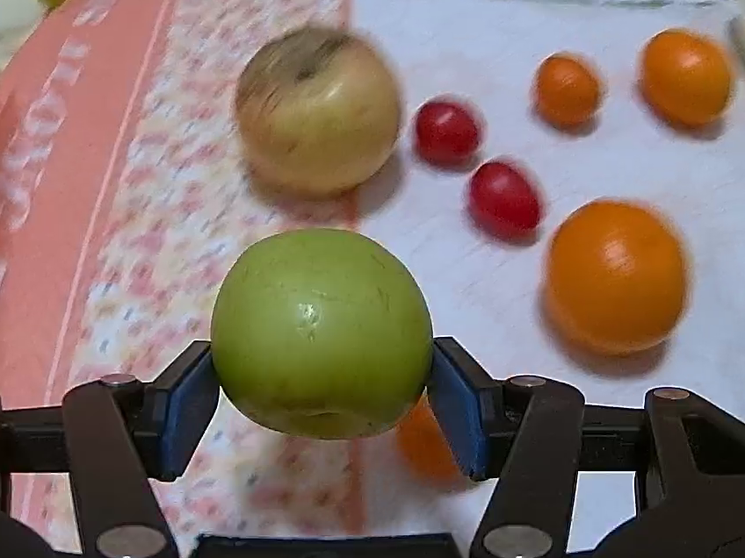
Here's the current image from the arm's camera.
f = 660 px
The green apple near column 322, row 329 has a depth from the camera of 13 cm.
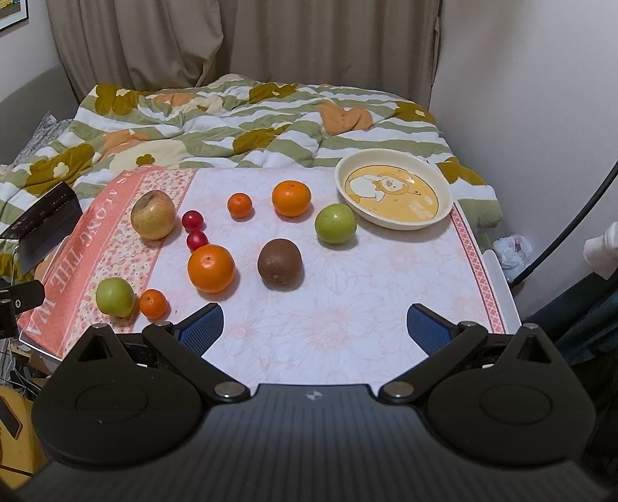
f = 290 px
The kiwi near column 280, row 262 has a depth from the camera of 33 cm.
